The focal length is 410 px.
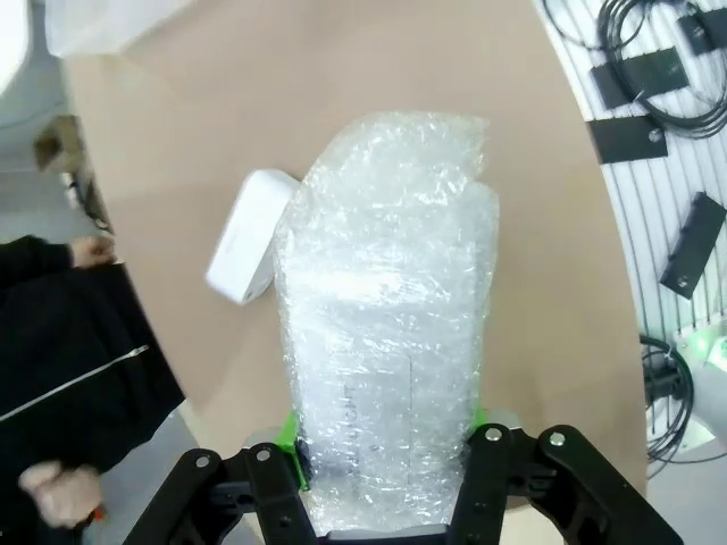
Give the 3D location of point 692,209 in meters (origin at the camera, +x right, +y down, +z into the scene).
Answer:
(0.471, -0.093, 0.445)

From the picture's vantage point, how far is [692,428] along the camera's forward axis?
1.634 feet

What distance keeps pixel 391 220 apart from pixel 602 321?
395 millimetres

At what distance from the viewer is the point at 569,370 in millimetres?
411

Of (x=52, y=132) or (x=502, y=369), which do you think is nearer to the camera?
(x=502, y=369)

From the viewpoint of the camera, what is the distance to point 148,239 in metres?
0.50

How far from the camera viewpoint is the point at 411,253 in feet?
0.29

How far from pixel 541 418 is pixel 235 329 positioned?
0.39 m

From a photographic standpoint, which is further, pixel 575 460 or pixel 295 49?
pixel 295 49

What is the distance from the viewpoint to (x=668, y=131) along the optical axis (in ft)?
1.41

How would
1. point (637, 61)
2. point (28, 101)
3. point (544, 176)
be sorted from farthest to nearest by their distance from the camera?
point (28, 101) > point (637, 61) > point (544, 176)

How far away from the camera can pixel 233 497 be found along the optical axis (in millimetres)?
96

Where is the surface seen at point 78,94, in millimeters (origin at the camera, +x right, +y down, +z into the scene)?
(-429, -274, 476)

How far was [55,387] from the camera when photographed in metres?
0.46

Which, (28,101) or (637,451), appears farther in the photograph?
(28,101)

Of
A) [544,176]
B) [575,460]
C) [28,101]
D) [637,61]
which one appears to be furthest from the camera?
[28,101]

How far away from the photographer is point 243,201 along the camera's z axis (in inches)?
14.74

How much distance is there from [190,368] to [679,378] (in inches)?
28.58

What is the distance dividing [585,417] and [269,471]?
17.70 inches

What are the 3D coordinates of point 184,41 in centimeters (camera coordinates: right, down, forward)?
(-21.7, -28.8, 41.7)

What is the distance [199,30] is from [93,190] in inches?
63.05

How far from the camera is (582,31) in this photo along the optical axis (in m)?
0.43

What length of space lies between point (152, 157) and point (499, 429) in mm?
513
